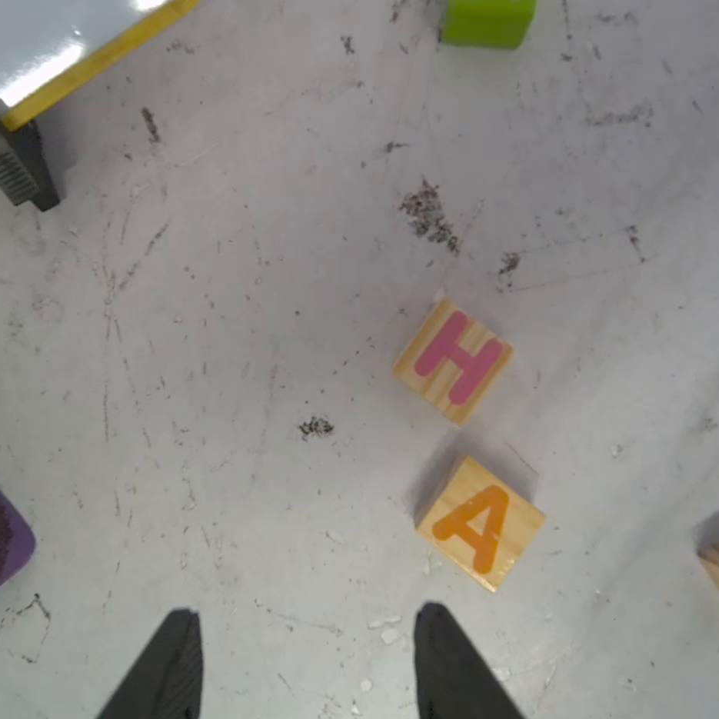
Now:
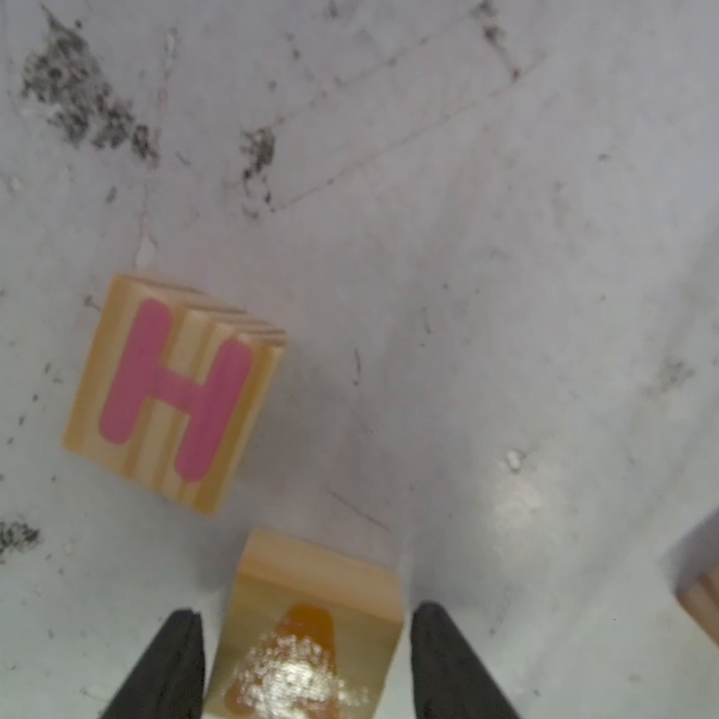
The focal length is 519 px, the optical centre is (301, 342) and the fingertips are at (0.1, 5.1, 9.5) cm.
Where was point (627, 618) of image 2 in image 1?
[667, 563]
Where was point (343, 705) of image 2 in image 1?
[497, 554]
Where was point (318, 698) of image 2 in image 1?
[485, 545]
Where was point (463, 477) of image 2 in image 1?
[584, 453]
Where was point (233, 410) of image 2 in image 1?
[486, 373]
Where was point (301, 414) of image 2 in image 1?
[503, 396]
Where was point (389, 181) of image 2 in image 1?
[572, 292]
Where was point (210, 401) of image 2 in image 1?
[475, 366]
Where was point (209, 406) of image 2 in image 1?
[474, 368]
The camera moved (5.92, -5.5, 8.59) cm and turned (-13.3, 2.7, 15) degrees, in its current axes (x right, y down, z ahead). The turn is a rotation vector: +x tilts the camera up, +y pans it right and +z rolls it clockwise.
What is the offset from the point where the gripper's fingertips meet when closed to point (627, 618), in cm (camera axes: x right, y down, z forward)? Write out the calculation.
Same point in image 1: (667, 563)
Lens distortion: small
Without the rotation = (667, 563) rotated by (13.3, -2.7, -15) degrees = (642, 339)
Shift in y = 339 − 618 = -279 px
Pixels from centre = 339 − 342 = -3 px
Depth = (focal length × move down − pixels from centre × move ahead) / shift = (519 × (-5.5) − (-3) × 8.59) / (-279) = (-2854.5 − (-25.77)) / (-279) = -2828.73 / (-279) = 10.1 cm
Right of the camera ≈ 6.4 cm
Down from the camera ≈ 5.0 cm
Offset = (right, down, depth) − fingertips = (6.4, 5.0, 10.1) − (0.1, 5.1, 9.5) = (6.3, -0.1, 0.6) cm
Would closing now pinch that exact spot? no
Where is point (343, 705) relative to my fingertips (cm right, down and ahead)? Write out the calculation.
Same point in image 1: (497, 554)
Lens distortion: small
Without the rotation = (497, 554) rotated by (13.3, -2.7, -15) degrees = (490, 373)
Shift in y = 373 − 705 = -332 px
Pixels from centre = 373 − 342 = 31 px
Depth = (focal length × move down − pixels from centre × move ahead) / shift = (519 × (-5.5) − 31 × 8.59) / (-332) = (-2854.5 − 266.29) / (-332) = -3120.79 / (-332) = 9.4 cm
Right of the camera ≈ 0.8 cm
Down from the camera ≈ 6.2 cm
Offset = (right, down, depth) − fingertips = (0.8, 6.2, 9.4) − (0.1, 5.1, 9.5) = (0.7, 1.1, -0.1) cm
Would closing now pinch that exact spot? yes
